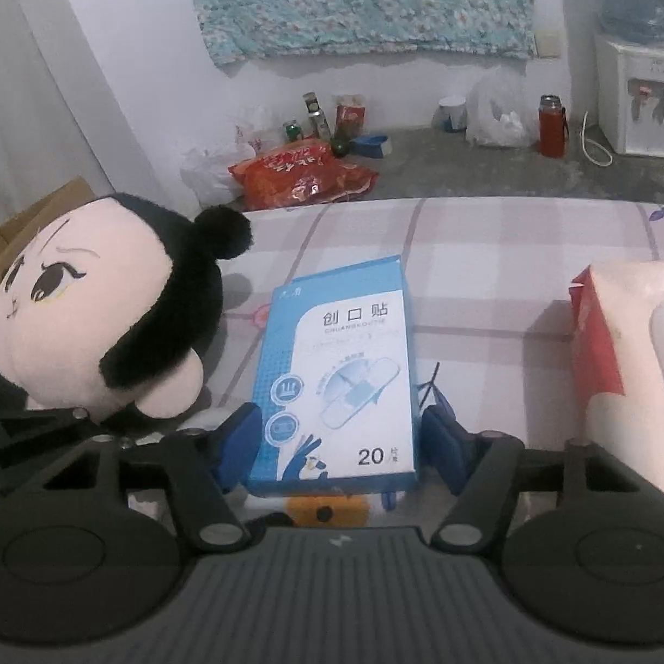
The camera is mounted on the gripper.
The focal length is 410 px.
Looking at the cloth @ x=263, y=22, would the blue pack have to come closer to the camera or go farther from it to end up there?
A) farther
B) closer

A

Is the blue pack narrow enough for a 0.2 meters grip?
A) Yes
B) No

A

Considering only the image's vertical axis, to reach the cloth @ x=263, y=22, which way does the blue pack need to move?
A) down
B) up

B

